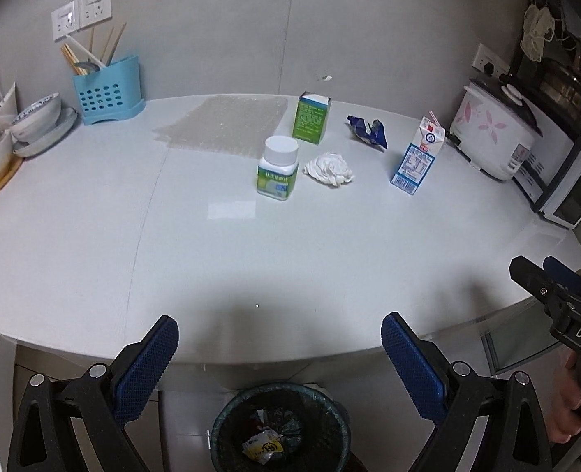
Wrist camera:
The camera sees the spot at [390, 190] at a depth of 35.9 cm.
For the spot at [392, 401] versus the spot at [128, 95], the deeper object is the spot at [392, 401].
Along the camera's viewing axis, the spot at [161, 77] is 43.5 cm out.
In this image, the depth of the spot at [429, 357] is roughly 7.1 cm.
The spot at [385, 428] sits 79.5 cm from the camera.
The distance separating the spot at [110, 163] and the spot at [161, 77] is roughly 27.1 cm.
